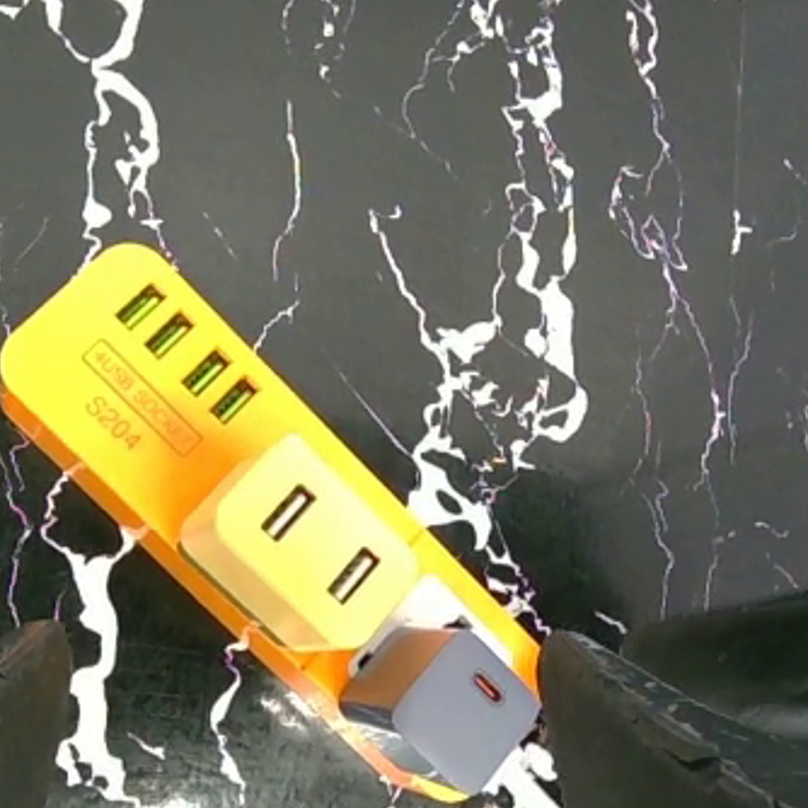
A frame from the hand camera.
**Question:** Which is nearer the left edge of the frame, the yellow plug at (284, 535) or the orange socket strip?
**Answer:** The orange socket strip.

**Question:** Turn the picture upside down. Is the orange socket strip now to the left or right of the yellow plug?
**Answer:** Right.

**Question:** Printing this photo line by line beginning at the top, would the yellow plug start printing later than the orange socket strip?
**Answer:** Yes.

